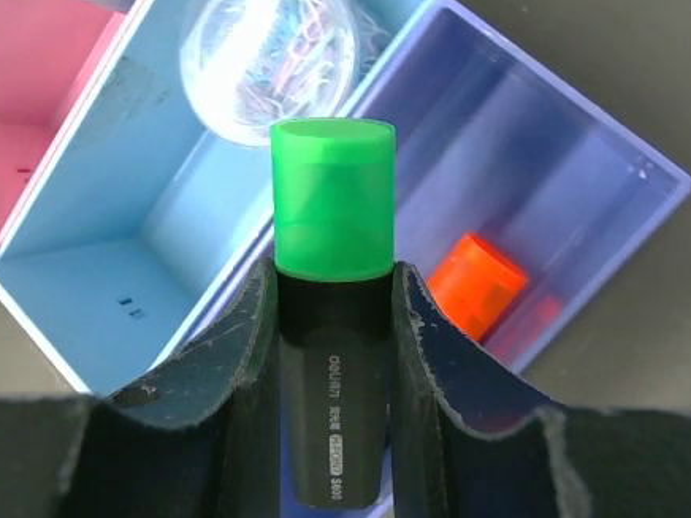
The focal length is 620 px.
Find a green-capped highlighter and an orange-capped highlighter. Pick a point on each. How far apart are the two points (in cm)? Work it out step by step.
Green-capped highlighter: pixel (333, 165), depth ≈ 12.3 cm
Orange-capped highlighter: pixel (477, 282), depth ≈ 21.1 cm
Gap in the image plane ≈ 5.8 cm
Depth gap = 21.1 − 12.3 = 8.8 cm
Distance = √(gap in the image plane² + depth gap²) = √(5.8² + 8.8²) = 10.5 cm
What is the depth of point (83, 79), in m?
0.285
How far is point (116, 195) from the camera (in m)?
0.244
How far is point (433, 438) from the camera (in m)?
0.077
